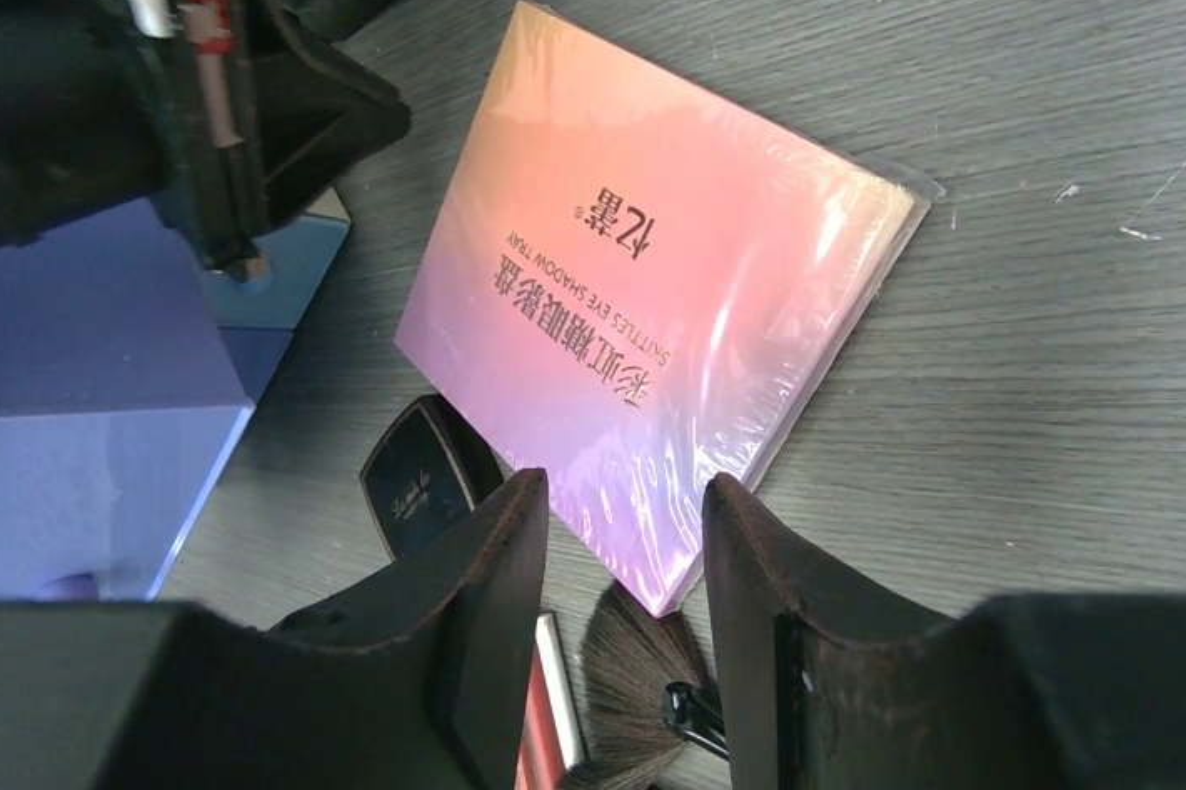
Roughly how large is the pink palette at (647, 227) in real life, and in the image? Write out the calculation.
Real span ≈ 14.6 cm
Edge pixels: (503, 457), (727, 101)
Span in pixels = √((727 - 503)² + (457 - 101)²) = 421 px
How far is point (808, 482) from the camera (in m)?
0.21
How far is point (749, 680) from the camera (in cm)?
8.7
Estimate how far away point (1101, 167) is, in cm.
16.5
